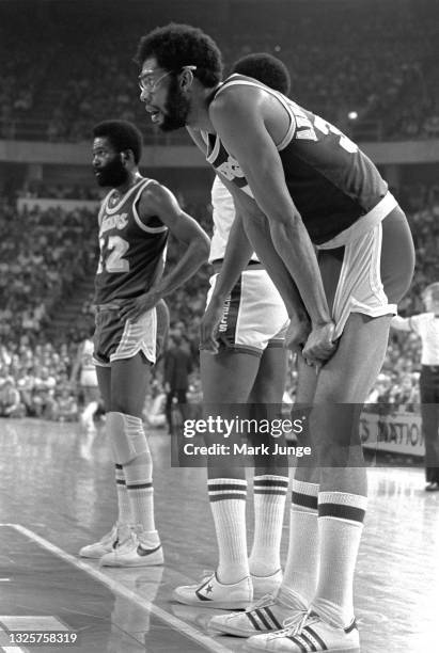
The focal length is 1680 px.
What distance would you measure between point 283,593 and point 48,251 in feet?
151

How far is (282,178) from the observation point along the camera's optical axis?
5314 mm

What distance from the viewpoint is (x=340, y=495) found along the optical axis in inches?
209

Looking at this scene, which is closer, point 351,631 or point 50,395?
point 351,631

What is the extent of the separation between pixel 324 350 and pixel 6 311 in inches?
1596

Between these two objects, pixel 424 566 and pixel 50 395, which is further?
pixel 50 395

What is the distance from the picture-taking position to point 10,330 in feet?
142

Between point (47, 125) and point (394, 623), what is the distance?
54093mm

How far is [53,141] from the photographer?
57654 mm

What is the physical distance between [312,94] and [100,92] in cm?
816

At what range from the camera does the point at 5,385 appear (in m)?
34.5

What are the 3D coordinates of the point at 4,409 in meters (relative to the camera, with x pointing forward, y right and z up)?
(34.28, -4.38, -1.69)

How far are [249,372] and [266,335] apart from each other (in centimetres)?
22

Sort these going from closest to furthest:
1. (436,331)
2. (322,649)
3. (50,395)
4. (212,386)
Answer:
(322,649), (212,386), (436,331), (50,395)

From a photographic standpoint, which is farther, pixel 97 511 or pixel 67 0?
pixel 67 0

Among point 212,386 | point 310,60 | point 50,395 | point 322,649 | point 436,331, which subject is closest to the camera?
point 322,649

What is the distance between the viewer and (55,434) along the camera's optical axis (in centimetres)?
2559

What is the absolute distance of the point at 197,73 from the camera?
18.9 feet

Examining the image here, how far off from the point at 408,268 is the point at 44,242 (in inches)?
1825

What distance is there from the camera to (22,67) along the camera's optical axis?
60814mm

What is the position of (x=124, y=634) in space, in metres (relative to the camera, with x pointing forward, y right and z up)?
(5.52, -0.31, -1.01)

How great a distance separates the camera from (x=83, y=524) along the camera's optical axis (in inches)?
400

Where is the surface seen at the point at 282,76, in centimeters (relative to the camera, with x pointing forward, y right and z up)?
(716, 27, 107)
